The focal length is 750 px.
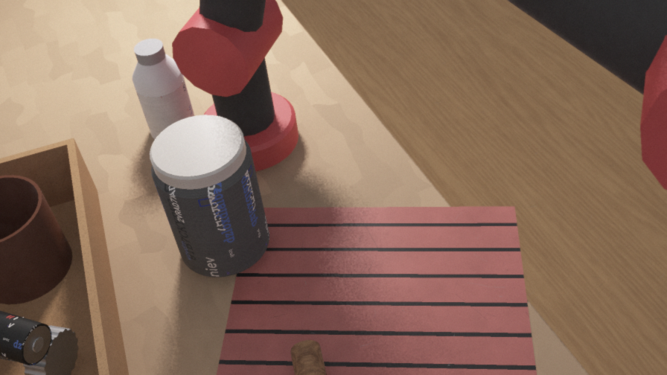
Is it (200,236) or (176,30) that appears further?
(176,30)

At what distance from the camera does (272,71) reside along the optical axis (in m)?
0.91

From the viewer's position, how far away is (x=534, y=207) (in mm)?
1580

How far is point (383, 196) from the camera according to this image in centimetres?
75.0

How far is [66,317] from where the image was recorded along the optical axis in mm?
674

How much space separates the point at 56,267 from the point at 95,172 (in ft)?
0.49

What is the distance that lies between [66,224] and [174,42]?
0.22 meters

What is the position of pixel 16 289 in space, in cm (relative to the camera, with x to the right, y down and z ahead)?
(-28.6, 9.2, 67.5)

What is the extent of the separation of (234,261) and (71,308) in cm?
15.6

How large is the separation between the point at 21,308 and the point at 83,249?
0.357 feet

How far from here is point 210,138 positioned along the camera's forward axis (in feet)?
2.07

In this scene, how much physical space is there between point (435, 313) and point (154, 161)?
27.2 cm

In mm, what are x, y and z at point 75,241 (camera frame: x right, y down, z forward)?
(-255, 53, 738)

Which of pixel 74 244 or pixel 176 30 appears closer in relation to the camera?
pixel 74 244

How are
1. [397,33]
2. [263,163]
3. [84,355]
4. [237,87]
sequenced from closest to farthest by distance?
[84,355] → [237,87] → [263,163] → [397,33]

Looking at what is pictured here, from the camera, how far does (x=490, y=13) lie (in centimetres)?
209.9

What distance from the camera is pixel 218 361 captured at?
632 mm

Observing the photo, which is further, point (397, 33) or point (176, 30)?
point (397, 33)

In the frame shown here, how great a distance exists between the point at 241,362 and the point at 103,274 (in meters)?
0.15

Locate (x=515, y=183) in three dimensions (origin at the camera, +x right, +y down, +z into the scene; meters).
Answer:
(0.398, -0.009, 1.635)

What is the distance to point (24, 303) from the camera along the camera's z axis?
2.262ft

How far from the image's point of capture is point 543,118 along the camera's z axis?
5.818ft

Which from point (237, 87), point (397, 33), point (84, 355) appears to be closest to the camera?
point (84, 355)
